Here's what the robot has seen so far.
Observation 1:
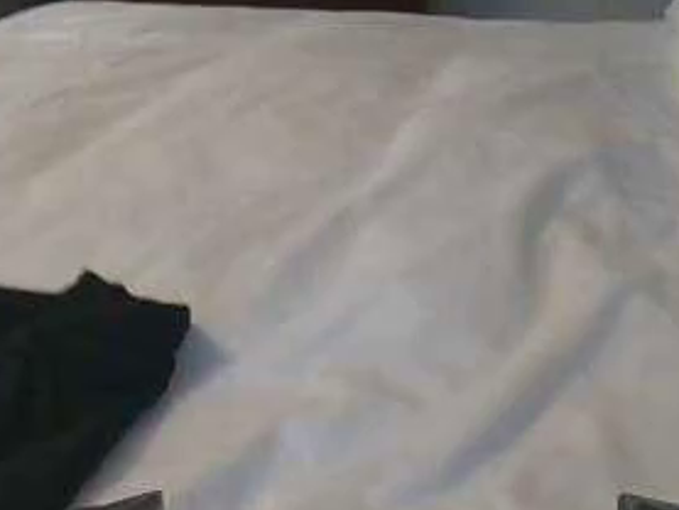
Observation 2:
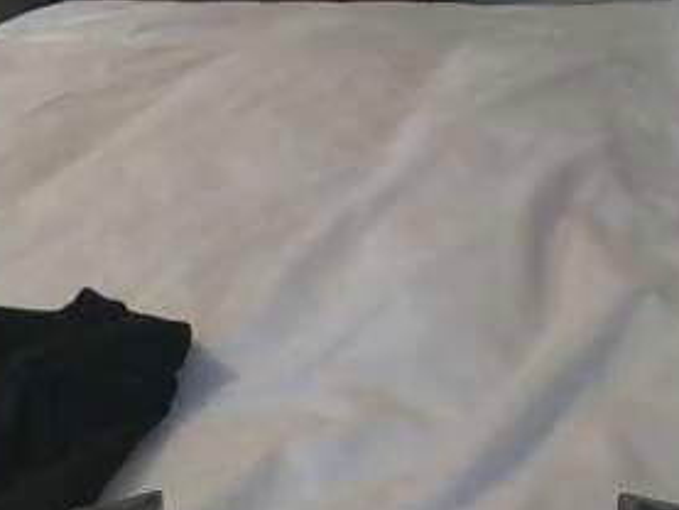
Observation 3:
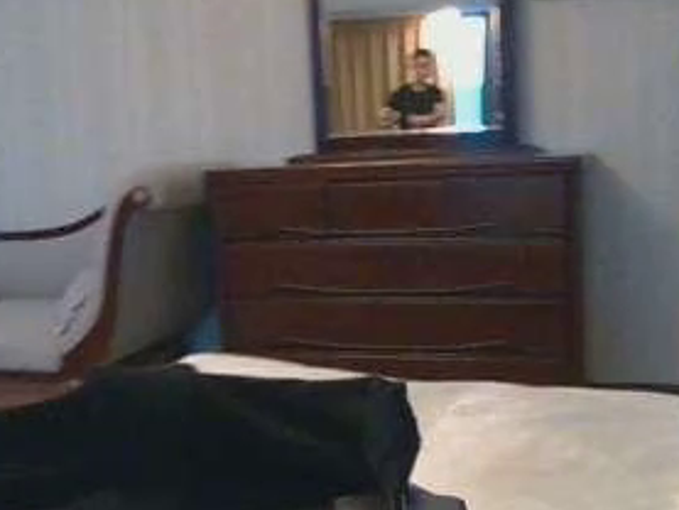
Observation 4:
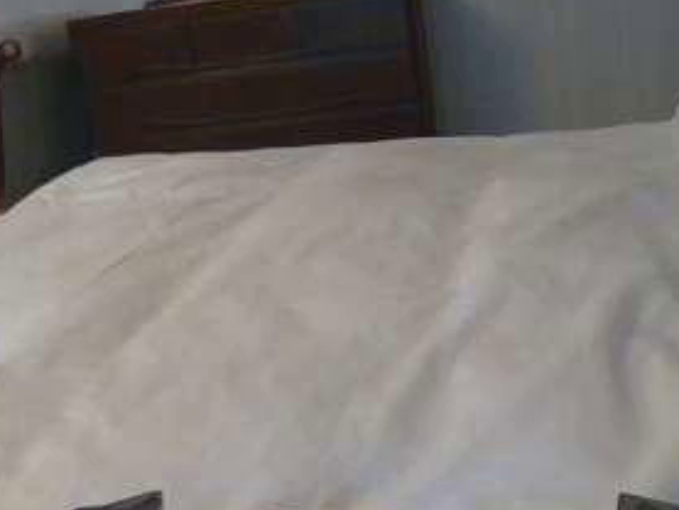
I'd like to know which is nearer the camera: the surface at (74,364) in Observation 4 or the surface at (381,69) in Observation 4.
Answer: The surface at (74,364) in Observation 4 is closer.
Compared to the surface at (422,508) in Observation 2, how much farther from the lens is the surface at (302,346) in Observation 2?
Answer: My estimate is 13.1 centimetres.
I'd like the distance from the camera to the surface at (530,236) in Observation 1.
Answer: Maybe 61.1 centimetres.
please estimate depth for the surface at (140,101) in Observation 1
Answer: It's roughly 100.0 centimetres from the lens.
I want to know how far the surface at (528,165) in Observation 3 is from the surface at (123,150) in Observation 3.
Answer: Approximately 164.2 centimetres.
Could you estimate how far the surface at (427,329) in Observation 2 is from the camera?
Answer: 51.6 centimetres, roughly.
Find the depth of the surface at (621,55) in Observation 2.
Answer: Roughly 105.5 centimetres from the viewpoint.
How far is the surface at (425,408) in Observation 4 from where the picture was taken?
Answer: Depth: 63.1 centimetres.
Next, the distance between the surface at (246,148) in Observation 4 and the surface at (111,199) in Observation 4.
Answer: Roughly 182.1 centimetres in a straight line.
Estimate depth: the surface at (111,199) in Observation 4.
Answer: That's 140.5 centimetres.
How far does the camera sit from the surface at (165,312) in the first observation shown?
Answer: Somewhere near 53.0 centimetres.
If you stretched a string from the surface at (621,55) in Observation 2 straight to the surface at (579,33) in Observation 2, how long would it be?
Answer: It comes to 18.2 centimetres.
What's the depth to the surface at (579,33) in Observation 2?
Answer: I'd estimate 122.5 centimetres.
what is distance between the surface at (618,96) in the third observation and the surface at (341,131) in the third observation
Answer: About 93.0 centimetres.
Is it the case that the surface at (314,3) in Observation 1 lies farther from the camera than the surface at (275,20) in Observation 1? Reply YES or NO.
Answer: YES
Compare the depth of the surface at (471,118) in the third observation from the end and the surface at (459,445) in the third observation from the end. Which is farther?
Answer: The surface at (471,118) in the third observation from the end lies farther out.
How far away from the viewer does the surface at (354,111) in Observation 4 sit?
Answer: Close to 311.5 centimetres.
